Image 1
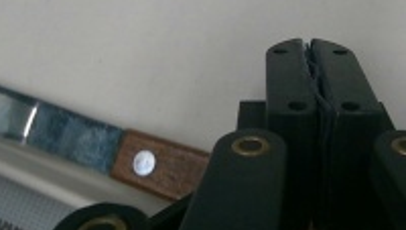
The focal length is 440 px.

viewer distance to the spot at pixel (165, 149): 0.110 meters.
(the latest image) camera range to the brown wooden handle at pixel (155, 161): 0.111 meters.
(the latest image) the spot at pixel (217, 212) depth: 0.062 meters.
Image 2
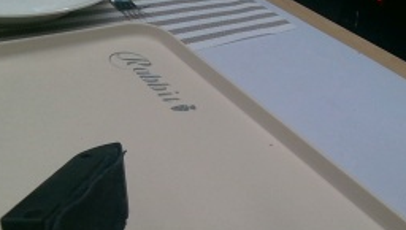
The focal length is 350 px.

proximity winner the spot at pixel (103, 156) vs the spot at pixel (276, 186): The spot at pixel (103, 156).
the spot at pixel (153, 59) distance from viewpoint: 0.330 meters.
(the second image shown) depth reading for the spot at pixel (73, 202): 0.068 meters.
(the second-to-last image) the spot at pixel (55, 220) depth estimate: 0.126 meters.
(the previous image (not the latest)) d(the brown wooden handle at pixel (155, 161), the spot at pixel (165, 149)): 0.004 meters.
